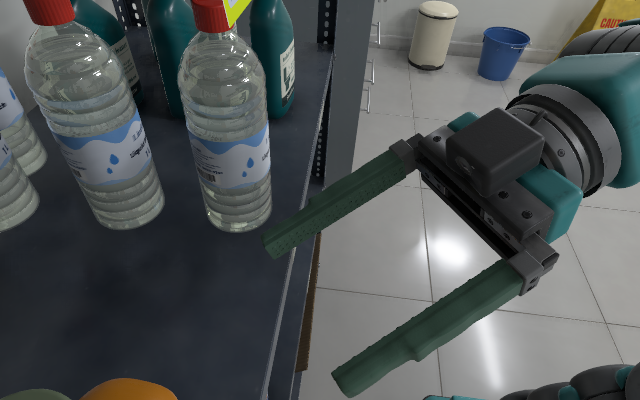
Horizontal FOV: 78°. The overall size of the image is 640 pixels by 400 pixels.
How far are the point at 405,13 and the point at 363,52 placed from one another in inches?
70.15

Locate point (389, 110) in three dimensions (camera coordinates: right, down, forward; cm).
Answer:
(40.5, -52.1, 230.7)

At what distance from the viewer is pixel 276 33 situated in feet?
1.78

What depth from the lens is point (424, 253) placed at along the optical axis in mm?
1567

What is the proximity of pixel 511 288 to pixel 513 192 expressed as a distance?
4.8cm

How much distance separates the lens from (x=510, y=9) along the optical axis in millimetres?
2637

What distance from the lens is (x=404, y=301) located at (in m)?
1.41

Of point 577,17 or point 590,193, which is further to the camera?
point 577,17

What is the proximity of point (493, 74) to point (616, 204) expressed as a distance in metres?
1.17

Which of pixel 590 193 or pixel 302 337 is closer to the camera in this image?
pixel 590 193

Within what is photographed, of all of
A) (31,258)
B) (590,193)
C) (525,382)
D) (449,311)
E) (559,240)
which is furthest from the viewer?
(559,240)

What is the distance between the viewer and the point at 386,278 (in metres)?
1.47

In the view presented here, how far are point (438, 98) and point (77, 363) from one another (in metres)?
2.41

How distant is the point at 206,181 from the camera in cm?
41.4

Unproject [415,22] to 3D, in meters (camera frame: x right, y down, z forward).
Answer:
(0.666, -1.238, 2.762)

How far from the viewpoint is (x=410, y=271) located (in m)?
1.50

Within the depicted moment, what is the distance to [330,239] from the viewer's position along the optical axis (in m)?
1.59

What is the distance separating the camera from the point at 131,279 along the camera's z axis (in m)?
0.42

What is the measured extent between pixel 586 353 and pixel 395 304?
63.2 cm

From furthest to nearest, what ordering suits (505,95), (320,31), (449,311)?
1. (505,95)
2. (320,31)
3. (449,311)

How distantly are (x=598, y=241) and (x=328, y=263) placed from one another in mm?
1144

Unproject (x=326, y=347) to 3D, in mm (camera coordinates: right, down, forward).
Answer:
(21, 475, 1276)

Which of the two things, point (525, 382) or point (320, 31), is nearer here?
point (320, 31)
